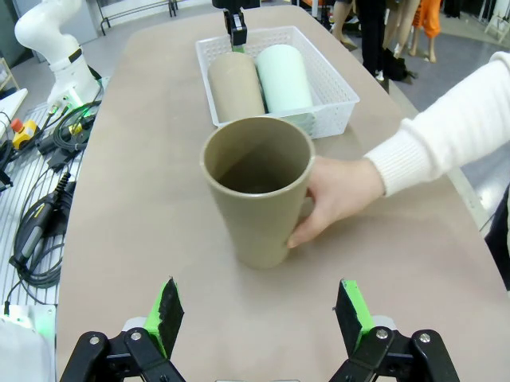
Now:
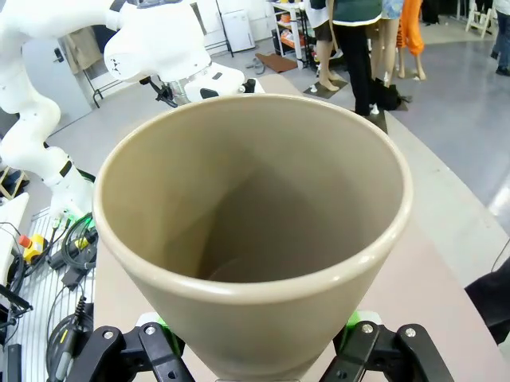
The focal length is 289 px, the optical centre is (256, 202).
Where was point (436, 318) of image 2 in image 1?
[430, 210]
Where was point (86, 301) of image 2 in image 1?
[70, 179]
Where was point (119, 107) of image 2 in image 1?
[126, 36]
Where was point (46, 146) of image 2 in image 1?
[61, 32]
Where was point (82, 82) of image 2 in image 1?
[92, 8]
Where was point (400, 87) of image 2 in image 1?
[408, 63]
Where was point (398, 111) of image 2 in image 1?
[403, 82]
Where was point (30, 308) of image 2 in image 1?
[11, 185]
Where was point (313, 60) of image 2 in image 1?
[328, 20]
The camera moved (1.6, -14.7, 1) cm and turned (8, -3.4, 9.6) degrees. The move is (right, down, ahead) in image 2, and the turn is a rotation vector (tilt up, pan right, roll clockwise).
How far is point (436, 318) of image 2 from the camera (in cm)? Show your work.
Match in image 1: (430, 210)
Lens distortion: too large to triangulate
Depth by eye ≈ 32.9 cm
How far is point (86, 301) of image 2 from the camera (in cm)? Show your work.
Match in image 1: (70, 179)
Lens distortion: too large to triangulate
Depth by eye ≈ 62.6 cm
